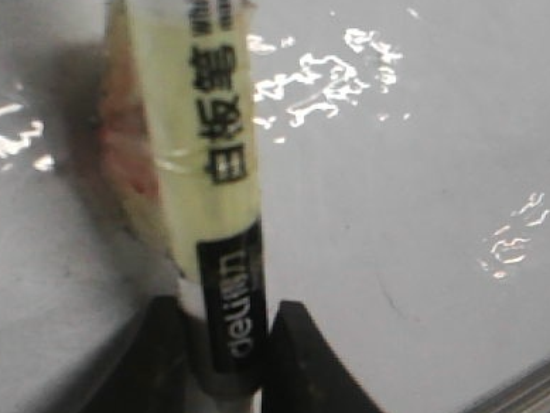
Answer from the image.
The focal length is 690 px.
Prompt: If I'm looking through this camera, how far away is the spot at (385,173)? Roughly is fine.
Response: 6 in

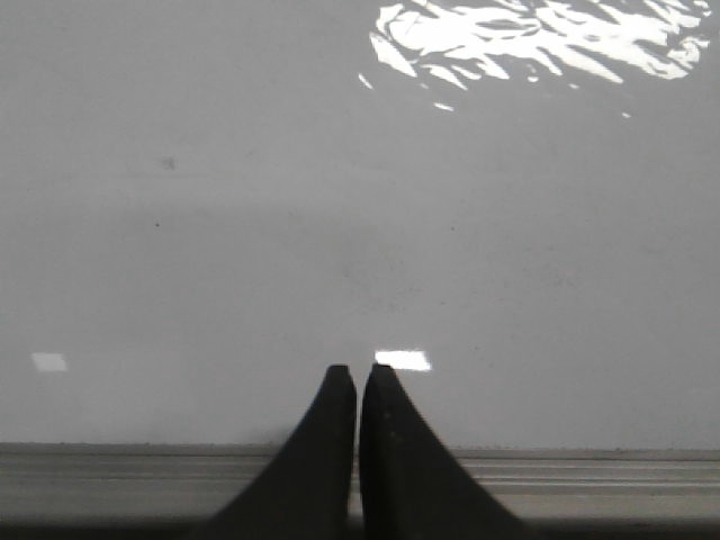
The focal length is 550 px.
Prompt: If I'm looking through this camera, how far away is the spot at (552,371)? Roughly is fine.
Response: 6 in

